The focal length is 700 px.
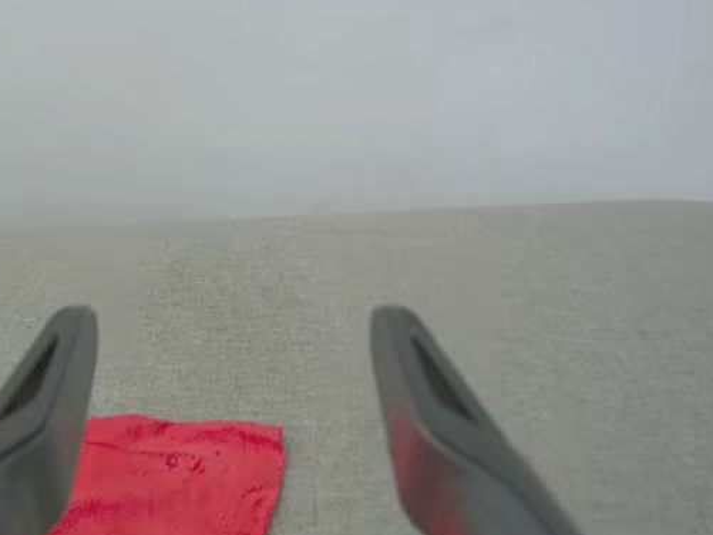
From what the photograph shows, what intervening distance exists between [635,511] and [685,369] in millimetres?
93

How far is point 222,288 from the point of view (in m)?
0.389

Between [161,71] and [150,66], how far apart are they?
0.010 m

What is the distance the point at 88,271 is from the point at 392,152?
315mm

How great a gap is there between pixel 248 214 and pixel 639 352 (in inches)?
15.42

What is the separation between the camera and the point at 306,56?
1.899 feet

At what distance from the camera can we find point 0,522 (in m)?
0.066

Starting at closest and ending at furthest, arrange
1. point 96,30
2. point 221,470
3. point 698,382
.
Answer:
point 221,470 < point 698,382 < point 96,30

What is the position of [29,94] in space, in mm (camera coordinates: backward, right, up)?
(-569, -283, 153)

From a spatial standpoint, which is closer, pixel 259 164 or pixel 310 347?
pixel 310 347

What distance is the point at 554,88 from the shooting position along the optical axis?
0.614m

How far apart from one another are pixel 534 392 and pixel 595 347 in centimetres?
4.8

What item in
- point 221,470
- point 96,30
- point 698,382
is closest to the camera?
point 221,470

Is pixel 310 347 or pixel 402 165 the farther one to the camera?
pixel 402 165

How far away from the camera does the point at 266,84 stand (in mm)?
587

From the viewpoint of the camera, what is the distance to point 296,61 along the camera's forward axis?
57.9cm

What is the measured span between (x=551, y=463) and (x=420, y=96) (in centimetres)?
38.5

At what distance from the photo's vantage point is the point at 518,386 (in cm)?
32.9

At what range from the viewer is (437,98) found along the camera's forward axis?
0.610 m

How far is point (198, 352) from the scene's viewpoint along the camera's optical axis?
34.0 centimetres

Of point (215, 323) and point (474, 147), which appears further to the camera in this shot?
point (474, 147)

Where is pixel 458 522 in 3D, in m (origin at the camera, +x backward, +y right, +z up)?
(-0.077, 0.011, -0.027)

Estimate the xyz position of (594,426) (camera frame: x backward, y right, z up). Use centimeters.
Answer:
(-31.2, 9.8, -6.7)
